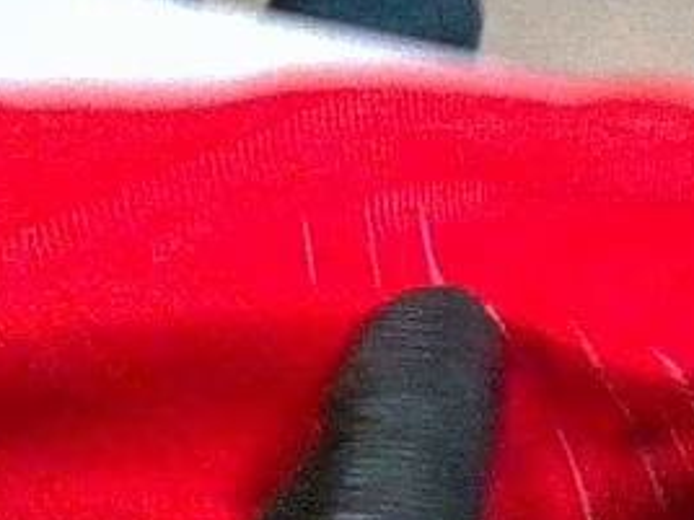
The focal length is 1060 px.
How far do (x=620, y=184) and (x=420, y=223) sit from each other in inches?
1.04

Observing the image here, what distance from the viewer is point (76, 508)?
105 mm

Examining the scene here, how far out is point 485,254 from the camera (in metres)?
0.111

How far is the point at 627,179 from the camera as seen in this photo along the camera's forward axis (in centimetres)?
12.3

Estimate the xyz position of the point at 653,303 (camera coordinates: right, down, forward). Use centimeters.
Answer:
(3.2, 0.5, 10.7)

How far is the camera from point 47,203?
0.121m

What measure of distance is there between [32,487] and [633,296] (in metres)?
0.062

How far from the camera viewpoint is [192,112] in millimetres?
134

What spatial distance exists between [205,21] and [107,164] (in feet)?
1.150

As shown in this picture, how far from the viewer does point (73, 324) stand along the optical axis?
10.4cm

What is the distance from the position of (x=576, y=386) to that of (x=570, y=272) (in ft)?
0.048

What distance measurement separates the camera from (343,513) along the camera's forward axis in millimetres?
65

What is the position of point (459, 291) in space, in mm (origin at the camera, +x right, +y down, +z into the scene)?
(10, 3, 93)

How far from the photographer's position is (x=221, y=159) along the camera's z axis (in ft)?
0.410

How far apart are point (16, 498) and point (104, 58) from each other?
14.09 inches

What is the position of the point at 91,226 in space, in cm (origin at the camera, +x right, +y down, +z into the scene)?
(-2.6, -0.3, 11.6)

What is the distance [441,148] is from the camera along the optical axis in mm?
126

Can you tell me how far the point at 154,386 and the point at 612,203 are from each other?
5.5cm
